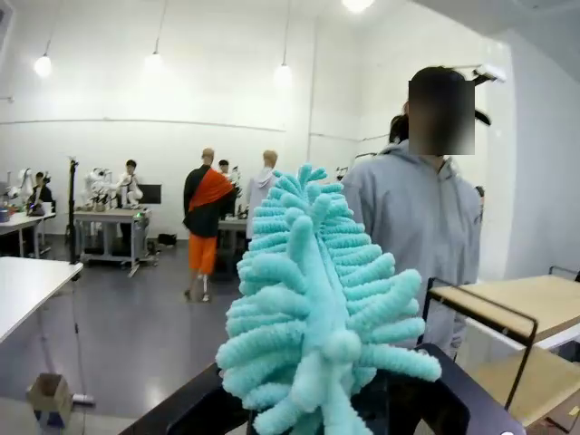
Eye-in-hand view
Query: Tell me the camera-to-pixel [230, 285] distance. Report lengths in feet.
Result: 12.7 feet
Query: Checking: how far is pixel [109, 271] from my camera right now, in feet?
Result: 12.7 feet
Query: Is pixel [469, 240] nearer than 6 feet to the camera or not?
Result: yes
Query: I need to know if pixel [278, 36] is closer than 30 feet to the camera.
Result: yes
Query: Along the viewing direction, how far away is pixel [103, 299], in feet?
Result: 9.9 feet
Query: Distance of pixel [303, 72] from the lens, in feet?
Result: 18.1 feet
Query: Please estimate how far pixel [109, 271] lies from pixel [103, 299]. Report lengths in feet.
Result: 3.2 feet
